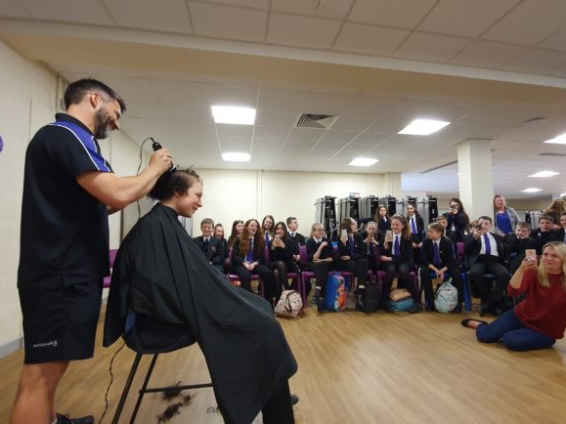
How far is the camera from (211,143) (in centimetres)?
605

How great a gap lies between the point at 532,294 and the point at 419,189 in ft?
32.7

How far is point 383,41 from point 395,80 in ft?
1.91

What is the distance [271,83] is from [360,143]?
9.18ft

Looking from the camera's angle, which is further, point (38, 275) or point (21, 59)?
point (21, 59)

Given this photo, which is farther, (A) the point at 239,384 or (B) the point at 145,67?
(B) the point at 145,67

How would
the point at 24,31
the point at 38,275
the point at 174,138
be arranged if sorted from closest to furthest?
the point at 38,275
the point at 24,31
the point at 174,138

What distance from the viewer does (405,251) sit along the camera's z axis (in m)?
4.35

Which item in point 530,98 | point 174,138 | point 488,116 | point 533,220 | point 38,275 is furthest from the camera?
point 533,220

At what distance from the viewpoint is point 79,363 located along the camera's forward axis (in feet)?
8.19

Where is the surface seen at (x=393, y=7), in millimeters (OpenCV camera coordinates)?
(867, -1597, 2450)

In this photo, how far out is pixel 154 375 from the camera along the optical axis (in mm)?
2304

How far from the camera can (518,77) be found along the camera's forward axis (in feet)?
11.1

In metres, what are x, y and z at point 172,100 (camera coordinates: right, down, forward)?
(-1.39, -1.42, 4.16)

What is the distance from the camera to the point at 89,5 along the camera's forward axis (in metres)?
2.50

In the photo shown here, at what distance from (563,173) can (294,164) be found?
25.0ft

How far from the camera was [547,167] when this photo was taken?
7.87 m

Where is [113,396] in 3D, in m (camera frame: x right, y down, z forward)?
(-1.02, 1.12, 2.01)

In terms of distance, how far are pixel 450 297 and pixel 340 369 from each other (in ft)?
7.62

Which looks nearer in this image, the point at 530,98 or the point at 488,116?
the point at 530,98

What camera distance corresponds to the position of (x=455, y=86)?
3455 mm

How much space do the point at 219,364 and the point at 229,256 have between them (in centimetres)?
357

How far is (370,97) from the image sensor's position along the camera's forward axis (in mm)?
4008
